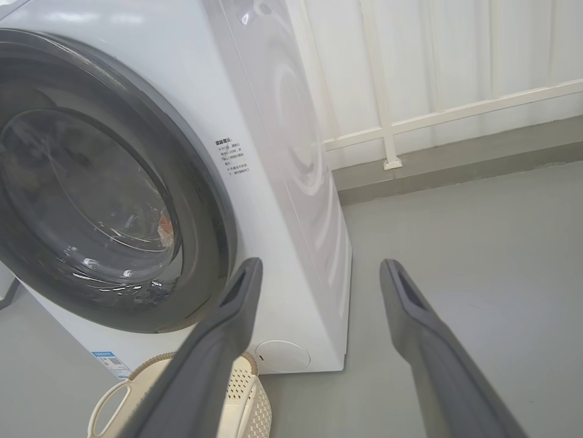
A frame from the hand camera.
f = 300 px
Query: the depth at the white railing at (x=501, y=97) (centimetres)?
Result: 108.9cm
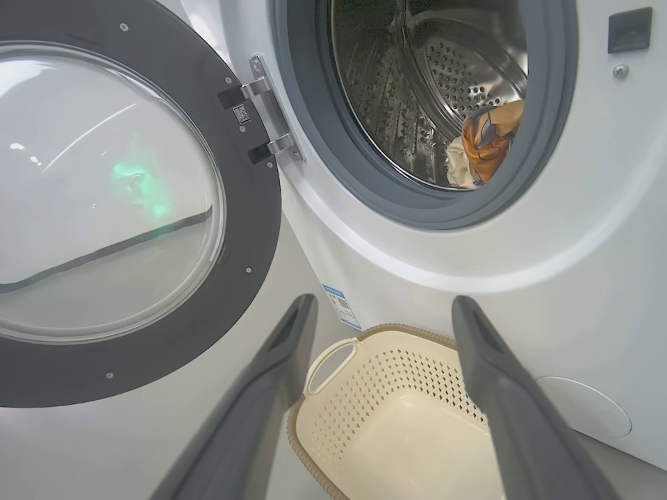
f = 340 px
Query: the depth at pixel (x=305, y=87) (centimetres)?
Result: 43.6cm
